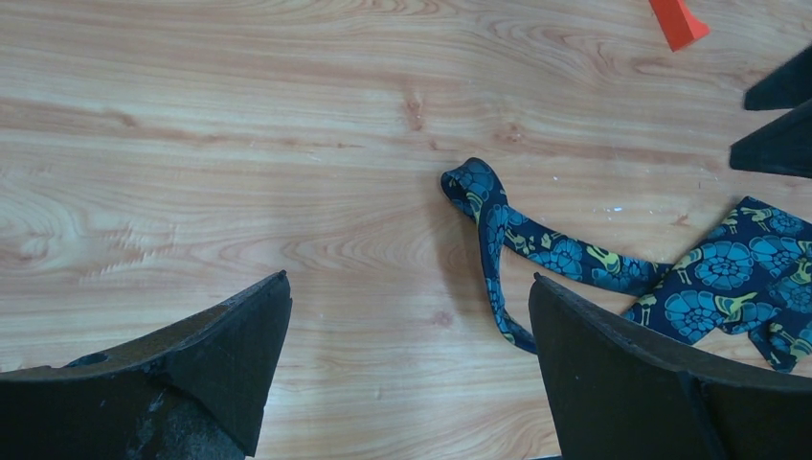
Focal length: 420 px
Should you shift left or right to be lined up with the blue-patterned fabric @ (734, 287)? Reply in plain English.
With respect to the fingers, the blue-patterned fabric @ (734, 287) is located on the right.

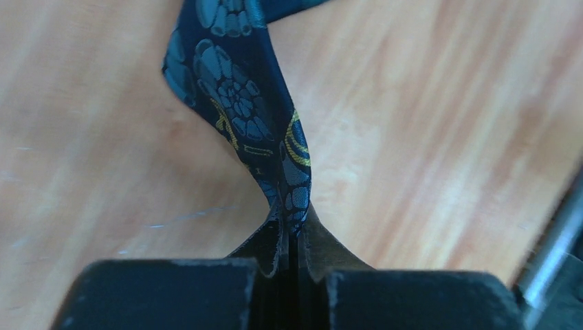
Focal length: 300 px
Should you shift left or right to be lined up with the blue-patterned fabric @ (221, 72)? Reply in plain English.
With respect to the fingers, the blue-patterned fabric @ (221, 72) is located on the left.

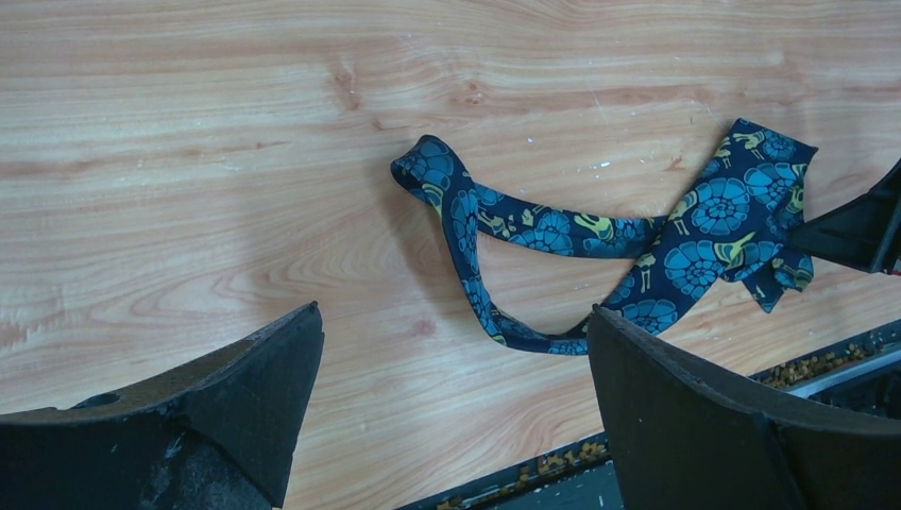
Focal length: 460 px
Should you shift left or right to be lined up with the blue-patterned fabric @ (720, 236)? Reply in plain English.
With respect to the fingers, the blue-patterned fabric @ (720, 236) is located on the right.

